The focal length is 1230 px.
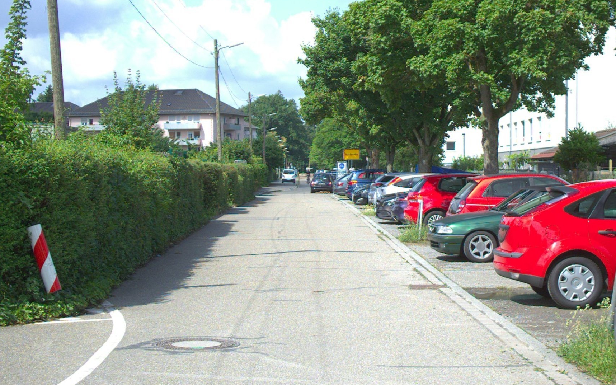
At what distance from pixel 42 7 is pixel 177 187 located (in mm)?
10658

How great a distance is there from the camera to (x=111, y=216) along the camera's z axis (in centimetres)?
1597

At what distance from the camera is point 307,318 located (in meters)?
13.1

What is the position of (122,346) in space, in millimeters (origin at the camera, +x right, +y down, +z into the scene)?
(-1643, 1350, 10877)

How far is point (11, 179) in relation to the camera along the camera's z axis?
12.8 meters

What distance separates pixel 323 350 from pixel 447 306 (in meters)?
3.92

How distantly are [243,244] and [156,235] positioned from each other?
16.9 feet

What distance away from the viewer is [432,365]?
10073 millimetres

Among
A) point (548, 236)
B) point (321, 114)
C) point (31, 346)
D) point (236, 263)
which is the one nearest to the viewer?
point (31, 346)

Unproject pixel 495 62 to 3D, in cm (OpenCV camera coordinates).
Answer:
(405, -279, 2658)

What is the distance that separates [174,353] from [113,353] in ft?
1.69

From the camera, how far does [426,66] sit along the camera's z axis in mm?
24649

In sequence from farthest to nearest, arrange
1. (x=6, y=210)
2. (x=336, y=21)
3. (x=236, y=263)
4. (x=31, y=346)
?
(x=336, y=21) > (x=236, y=263) > (x=6, y=210) > (x=31, y=346)

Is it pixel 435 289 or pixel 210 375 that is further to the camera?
pixel 435 289

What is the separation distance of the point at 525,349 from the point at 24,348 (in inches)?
173

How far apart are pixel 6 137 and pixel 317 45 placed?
31.6 m

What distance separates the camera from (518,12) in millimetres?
23257

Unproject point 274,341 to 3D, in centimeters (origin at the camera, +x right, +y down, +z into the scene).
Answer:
(-31, 137, 1140)

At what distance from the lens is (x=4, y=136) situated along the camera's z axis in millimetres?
13213

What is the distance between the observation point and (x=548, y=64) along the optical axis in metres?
23.0

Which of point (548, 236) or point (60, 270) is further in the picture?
point (548, 236)

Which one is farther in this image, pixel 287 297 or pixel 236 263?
pixel 236 263

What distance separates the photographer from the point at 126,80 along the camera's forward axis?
92.2 feet
